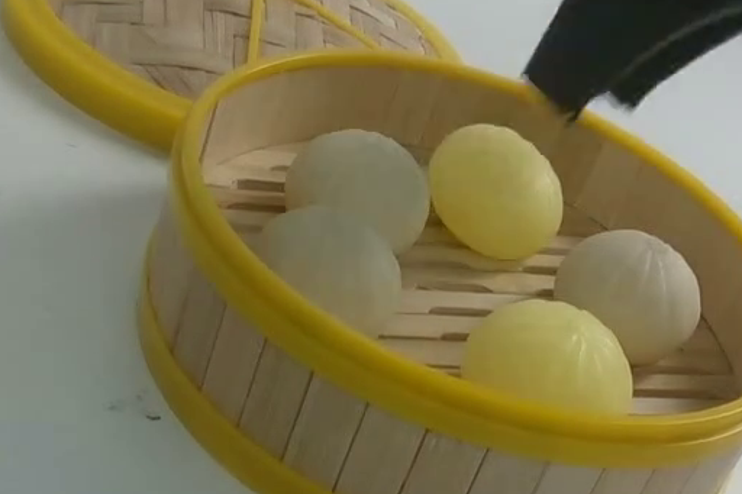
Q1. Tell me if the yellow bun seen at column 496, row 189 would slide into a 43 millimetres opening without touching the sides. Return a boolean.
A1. false

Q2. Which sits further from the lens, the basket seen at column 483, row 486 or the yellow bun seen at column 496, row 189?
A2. the yellow bun

